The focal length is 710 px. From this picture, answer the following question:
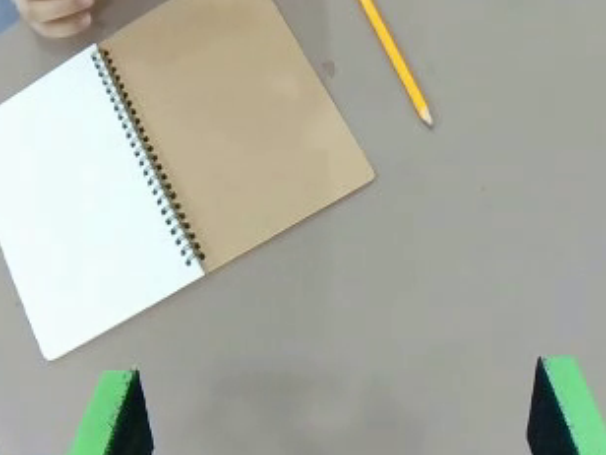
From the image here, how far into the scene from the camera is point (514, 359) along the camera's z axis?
1.504 ft

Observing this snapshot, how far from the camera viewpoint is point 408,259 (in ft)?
1.579

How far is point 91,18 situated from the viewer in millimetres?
555

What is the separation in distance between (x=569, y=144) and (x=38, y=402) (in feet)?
1.435

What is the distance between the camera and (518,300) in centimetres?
46.3

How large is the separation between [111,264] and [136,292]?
29 millimetres

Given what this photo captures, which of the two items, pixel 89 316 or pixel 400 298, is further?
pixel 89 316

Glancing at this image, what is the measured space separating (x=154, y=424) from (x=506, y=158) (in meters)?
0.313

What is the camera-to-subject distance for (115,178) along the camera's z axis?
525 mm

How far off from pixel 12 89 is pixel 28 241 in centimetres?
13.3

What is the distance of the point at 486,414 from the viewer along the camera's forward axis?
457mm

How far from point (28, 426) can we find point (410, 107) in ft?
1.240

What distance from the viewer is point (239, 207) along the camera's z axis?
1.664 feet

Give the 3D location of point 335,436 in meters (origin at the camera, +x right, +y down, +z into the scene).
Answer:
(0.022, 0.143, 0.473)

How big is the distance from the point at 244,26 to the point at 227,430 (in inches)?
11.75

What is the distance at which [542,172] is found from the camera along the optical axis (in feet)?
1.548

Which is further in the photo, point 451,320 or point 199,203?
point 199,203

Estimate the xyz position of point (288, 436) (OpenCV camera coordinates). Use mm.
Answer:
(-10, 144, 479)

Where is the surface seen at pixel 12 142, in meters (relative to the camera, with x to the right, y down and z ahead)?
(-0.238, -0.066, 0.548)

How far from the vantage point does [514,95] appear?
0.482 metres

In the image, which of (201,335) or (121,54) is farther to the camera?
(121,54)
